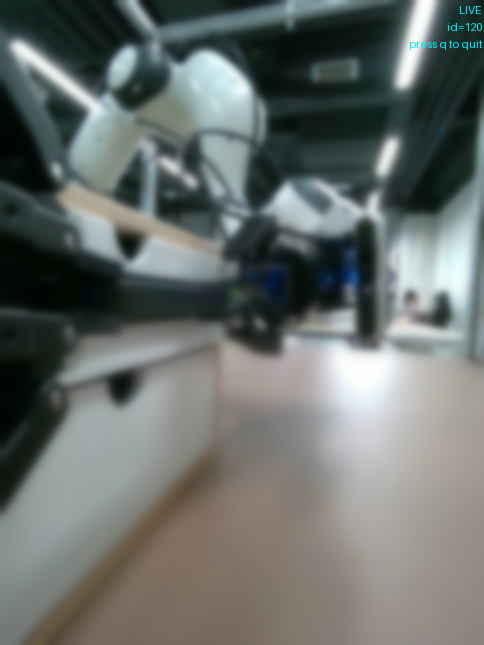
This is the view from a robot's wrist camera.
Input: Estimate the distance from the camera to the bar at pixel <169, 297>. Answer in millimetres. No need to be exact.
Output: The bar at pixel <169, 297> sits about 187 mm away.
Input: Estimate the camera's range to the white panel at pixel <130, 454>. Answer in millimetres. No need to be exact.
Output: Somewhere near 224 mm.
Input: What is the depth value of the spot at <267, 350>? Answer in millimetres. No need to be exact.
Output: Roughly 323 mm from the viewpoint.
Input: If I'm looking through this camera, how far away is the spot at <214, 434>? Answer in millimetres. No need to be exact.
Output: 371 mm from the camera.
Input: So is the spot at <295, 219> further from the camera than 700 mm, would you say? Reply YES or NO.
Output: NO.
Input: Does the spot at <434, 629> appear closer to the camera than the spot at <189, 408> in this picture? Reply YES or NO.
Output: YES.
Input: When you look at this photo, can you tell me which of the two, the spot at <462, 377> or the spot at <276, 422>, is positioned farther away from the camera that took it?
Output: I think the spot at <462, 377>.
